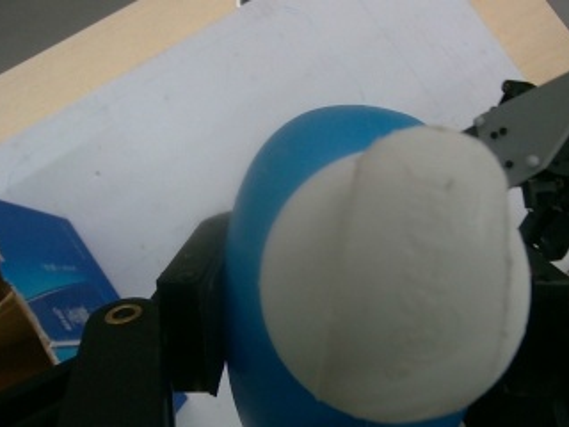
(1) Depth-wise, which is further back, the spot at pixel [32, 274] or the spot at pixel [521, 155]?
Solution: spot at pixel [32, 274]
